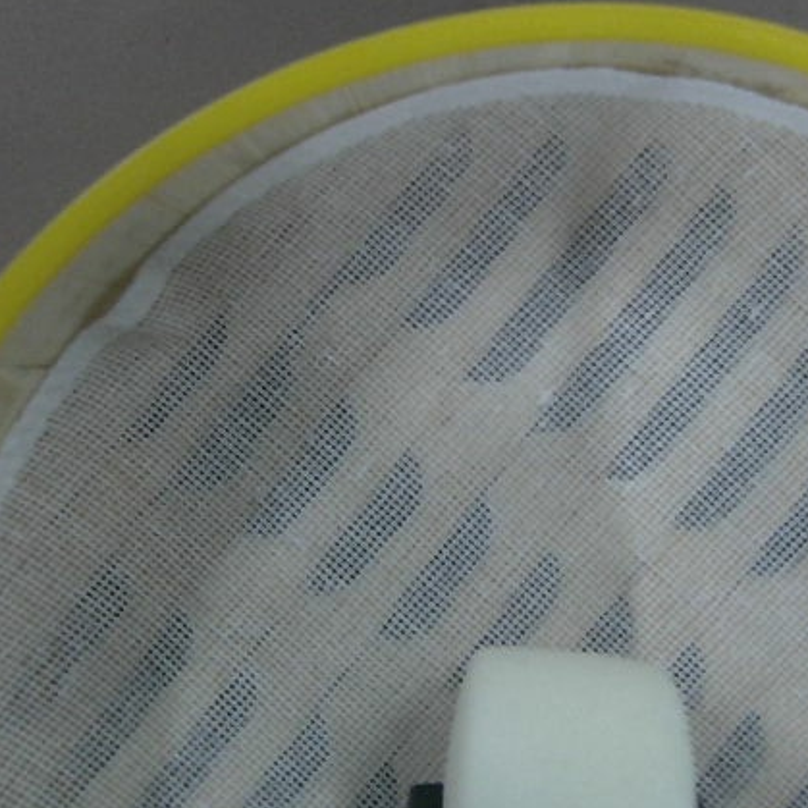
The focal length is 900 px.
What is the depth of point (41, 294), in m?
0.132
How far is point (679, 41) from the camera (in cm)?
13.3
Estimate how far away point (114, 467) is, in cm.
15.9
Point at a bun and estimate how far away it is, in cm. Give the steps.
Position in the image: (567, 726)
Endpoints: (454, 729), (685, 729)
Size in the image = 685 - 454 = 231 px
Real size: about 3.0 cm
Distance from the camera = focal length * real size / size in the image = 900 * 3.0 / 231 = 11.7 cm
